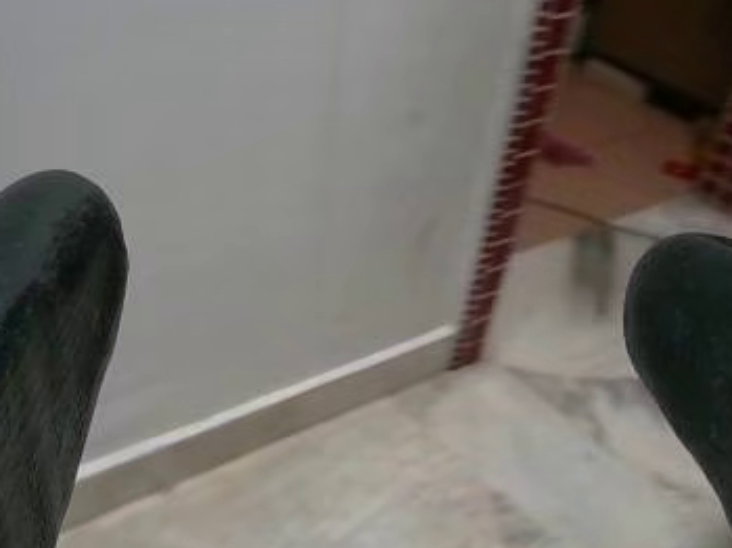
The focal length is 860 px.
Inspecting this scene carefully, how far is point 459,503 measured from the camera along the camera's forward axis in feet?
3.931

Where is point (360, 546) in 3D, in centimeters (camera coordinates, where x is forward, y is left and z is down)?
(112.3, 0.7, 34.7)

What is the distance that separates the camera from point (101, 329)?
0.094 m

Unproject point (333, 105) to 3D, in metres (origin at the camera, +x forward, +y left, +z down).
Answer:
(0.966, 0.037, -0.194)

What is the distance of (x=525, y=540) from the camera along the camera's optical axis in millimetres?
1164

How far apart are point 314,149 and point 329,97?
0.213 ft

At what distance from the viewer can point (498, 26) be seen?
1.055m

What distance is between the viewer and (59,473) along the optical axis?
0.271 feet

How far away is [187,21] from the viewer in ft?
2.669

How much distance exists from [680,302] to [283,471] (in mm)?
1144

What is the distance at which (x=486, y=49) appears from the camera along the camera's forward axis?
1.063 meters

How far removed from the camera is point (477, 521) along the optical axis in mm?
1178

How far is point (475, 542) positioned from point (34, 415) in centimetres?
114.1

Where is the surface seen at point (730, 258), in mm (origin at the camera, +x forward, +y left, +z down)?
(93, -39, -2)

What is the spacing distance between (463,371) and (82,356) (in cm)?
134.2

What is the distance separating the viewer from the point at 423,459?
4.102 feet
